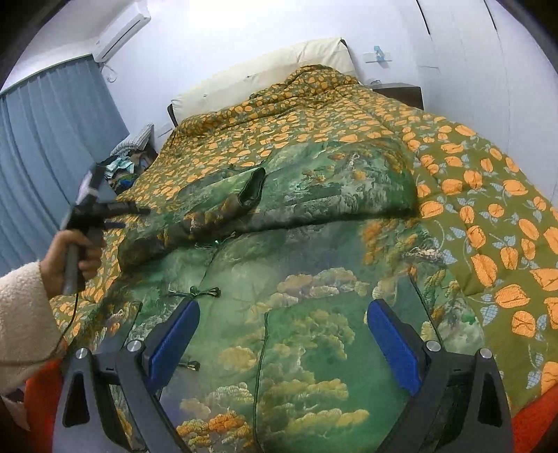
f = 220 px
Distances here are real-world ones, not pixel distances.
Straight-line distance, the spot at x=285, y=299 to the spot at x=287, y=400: 3.8 in.
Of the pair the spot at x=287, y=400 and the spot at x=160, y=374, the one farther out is the spot at x=287, y=400.
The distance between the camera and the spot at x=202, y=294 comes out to 9.5 in.
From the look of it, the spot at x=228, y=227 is 12.4 in from the camera.
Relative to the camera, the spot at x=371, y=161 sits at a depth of 10.6 in.
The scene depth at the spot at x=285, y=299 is 7.9 in.
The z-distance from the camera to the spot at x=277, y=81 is 52.3 in.
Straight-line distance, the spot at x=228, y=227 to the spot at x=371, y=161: 9.1 in.
